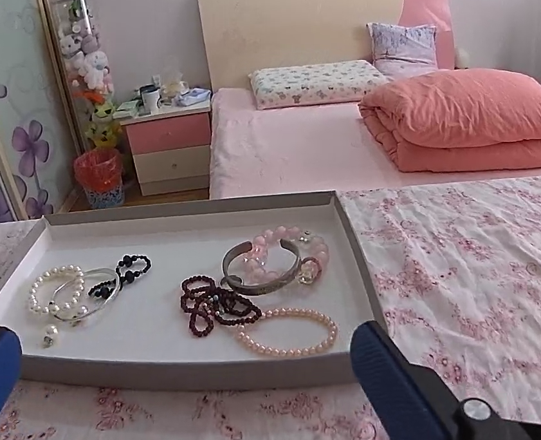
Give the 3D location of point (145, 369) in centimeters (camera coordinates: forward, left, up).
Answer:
(22.8, 7.5, -9.5)

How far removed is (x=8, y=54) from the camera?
144.5 centimetres

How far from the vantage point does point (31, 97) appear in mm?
1673

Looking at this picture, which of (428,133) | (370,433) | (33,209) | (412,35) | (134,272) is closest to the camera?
(370,433)

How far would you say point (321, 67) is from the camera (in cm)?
196.6

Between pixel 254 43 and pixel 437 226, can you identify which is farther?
pixel 254 43

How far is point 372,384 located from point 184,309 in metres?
0.231

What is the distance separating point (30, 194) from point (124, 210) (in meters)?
1.571

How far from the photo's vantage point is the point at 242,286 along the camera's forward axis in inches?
12.40

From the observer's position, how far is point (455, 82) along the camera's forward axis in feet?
3.812

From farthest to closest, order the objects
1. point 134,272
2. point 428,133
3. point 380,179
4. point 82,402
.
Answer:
1. point 380,179
2. point 428,133
3. point 134,272
4. point 82,402

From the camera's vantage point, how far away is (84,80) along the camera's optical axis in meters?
1.876

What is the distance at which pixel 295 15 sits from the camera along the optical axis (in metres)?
1.967

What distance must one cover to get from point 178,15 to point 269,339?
213.0 centimetres

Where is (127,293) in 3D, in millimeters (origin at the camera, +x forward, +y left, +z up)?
(332, 125, -66)

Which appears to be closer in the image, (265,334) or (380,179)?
(265,334)

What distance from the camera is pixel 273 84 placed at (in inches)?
70.85

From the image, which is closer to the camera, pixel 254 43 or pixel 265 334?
pixel 265 334

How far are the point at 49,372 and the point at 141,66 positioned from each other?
2.170 metres

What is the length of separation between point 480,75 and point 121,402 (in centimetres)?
142.6

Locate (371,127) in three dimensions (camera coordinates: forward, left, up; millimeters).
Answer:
(1476, -399, 349)

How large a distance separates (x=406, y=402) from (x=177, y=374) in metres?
0.182

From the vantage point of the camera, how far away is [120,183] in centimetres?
199.7
